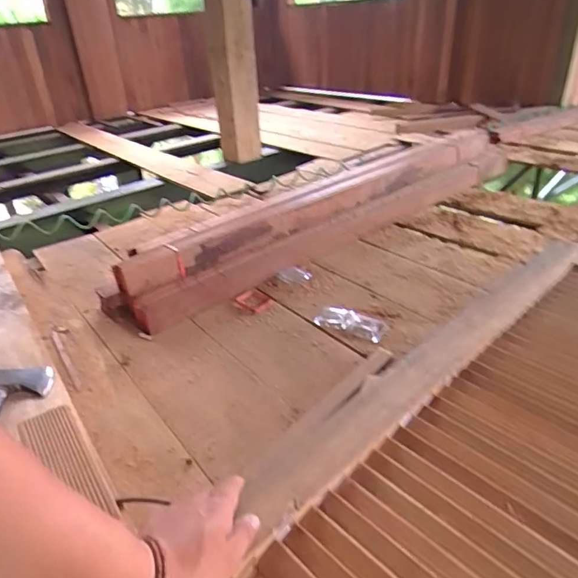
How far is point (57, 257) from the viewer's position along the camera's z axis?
138.6 centimetres

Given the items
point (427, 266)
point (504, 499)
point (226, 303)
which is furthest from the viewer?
point (427, 266)

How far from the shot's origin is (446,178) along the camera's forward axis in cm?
164.4

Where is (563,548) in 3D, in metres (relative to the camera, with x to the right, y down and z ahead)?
(0.250, 0.237, 0.438)

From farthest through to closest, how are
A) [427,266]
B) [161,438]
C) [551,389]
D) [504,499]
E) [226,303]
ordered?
[427,266] > [226,303] > [161,438] > [551,389] > [504,499]

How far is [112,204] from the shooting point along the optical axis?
1.890 m

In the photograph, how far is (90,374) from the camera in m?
0.924

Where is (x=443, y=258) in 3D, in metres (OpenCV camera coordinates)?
(0.410, -0.082, 1.253)

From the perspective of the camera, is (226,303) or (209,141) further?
(209,141)

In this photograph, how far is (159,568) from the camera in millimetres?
346

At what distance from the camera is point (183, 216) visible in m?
1.590

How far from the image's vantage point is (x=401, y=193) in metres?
1.501

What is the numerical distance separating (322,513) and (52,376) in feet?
1.855

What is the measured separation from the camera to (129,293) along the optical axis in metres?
1.019

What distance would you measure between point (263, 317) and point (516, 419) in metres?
0.599

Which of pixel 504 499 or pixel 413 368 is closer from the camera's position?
pixel 504 499

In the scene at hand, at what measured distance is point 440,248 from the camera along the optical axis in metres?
1.313

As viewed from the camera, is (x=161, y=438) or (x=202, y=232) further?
(x=202, y=232)

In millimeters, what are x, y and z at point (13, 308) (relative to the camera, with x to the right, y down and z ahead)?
(-598, 42, 989)

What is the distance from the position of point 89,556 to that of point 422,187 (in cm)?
148.3

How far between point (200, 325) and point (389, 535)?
0.686 meters

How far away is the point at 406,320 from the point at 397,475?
564mm

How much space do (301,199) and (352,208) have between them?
156 mm
